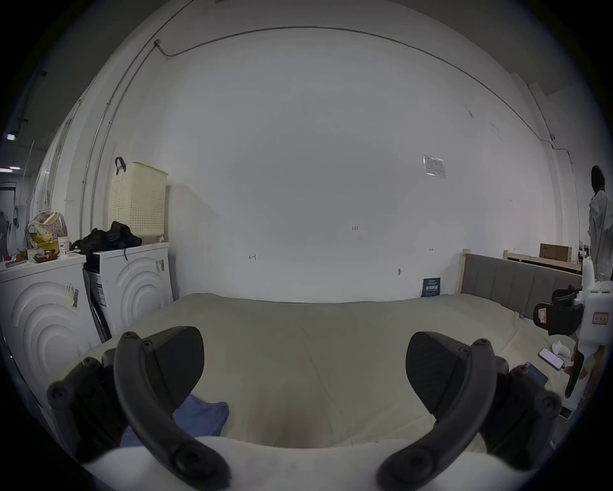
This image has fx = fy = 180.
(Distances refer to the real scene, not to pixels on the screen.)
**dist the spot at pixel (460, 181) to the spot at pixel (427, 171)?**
I get 37.3 centimeters.

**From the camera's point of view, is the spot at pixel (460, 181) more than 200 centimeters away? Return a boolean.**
false

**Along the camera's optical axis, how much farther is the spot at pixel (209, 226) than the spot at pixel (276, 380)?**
The spot at pixel (209, 226) is farther by 68.3 centimeters.

